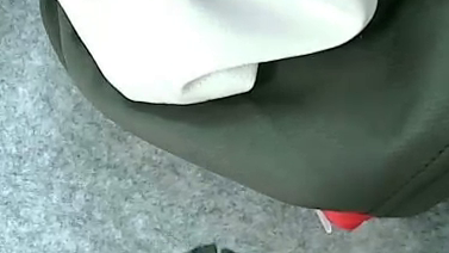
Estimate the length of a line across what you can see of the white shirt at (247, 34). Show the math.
Physical size ≈ 8.4 cm
Edge pixels: (81, 38), (358, 32)
Size in the image = √((358 − 81)² + (38 − 32)²) = 277 px
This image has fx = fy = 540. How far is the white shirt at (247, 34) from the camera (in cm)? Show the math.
Depth = focal length × physical size ÷ size in the image = 540 × 8.4 ÷ 277 = 16.4 cm
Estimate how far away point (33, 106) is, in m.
0.242
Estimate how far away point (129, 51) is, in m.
0.159
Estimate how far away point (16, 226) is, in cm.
24.8
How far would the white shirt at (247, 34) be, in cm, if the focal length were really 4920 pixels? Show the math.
Depth = focal length × physical size ÷ size in the image = 4920 × 8.4 ÷ 277 = 149.2 cm
